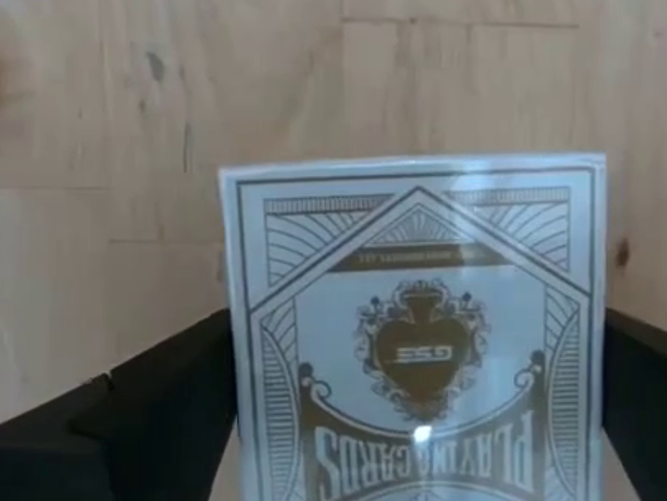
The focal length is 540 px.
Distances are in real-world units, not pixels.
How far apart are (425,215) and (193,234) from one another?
0.05 m

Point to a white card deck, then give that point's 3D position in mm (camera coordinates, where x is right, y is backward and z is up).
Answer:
(417, 366), at (15, -92, -20)

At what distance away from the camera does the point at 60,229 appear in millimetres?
109

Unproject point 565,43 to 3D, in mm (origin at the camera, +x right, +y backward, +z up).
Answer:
(47, -104, 41)

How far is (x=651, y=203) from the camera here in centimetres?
10.8

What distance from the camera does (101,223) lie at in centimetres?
10.9

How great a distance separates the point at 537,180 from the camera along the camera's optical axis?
88 millimetres

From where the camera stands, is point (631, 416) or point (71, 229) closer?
point (631, 416)

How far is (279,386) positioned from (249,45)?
0.212ft

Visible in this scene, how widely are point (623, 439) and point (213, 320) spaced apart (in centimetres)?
7.4

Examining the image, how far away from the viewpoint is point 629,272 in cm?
11.0

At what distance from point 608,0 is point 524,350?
2.81 inches

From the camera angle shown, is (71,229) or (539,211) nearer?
(539,211)

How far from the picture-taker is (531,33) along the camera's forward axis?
0.339 feet

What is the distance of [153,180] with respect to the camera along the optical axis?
4.23 inches

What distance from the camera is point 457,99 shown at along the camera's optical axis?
0.345 ft

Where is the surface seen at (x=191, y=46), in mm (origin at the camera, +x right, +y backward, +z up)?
(-27, -104, 40)
